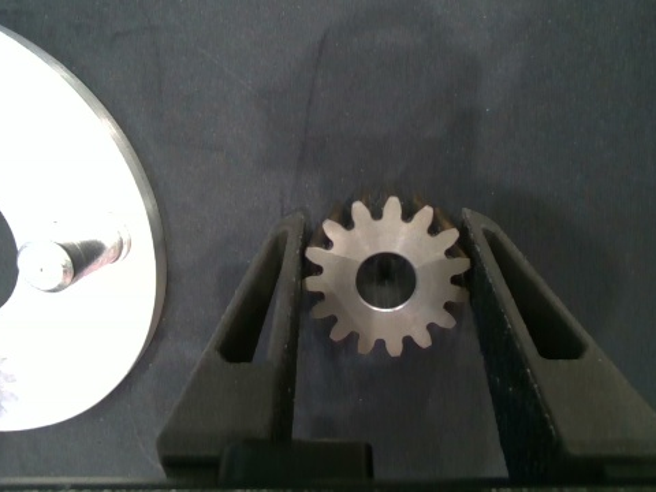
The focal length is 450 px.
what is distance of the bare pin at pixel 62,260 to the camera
~106 millimetres.
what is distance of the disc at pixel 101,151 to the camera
~124 millimetres.
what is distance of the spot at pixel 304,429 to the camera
~152 millimetres.
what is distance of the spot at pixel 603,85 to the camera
~111 millimetres.
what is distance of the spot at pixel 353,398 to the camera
~146 millimetres.
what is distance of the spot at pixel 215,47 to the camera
~118 millimetres.
